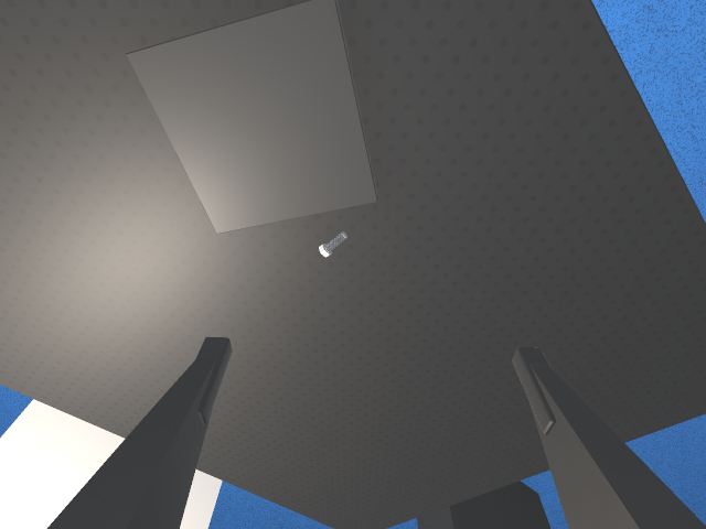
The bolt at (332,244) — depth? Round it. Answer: 36 centimeters
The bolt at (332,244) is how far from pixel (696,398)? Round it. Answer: 55 centimeters
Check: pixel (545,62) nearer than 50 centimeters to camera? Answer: yep
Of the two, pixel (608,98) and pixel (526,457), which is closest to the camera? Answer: pixel (608,98)
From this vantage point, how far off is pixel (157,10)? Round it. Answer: 26 centimeters
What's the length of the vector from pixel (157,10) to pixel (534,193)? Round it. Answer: 34 centimeters
